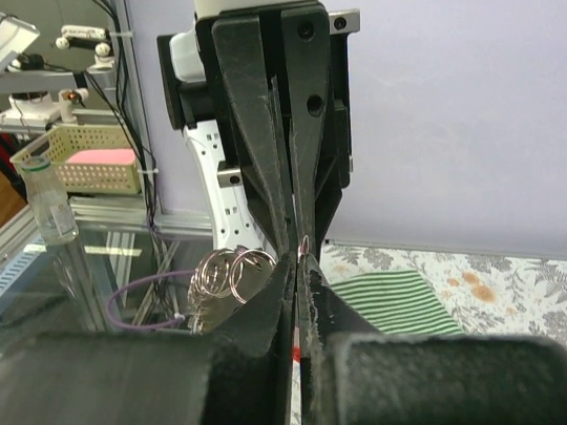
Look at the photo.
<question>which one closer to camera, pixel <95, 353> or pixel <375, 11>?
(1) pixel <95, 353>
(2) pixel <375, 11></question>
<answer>(1) pixel <95, 353></answer>
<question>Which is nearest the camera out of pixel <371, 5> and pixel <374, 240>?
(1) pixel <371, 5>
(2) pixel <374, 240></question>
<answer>(1) pixel <371, 5></answer>
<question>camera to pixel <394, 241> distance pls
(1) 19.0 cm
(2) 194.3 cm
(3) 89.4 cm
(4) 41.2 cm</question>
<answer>(3) 89.4 cm</answer>
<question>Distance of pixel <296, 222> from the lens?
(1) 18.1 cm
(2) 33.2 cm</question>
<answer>(1) 18.1 cm</answer>
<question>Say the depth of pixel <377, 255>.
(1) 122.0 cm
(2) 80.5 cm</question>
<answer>(2) 80.5 cm</answer>
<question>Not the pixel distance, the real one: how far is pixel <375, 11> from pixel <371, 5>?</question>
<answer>1.1 cm.</answer>
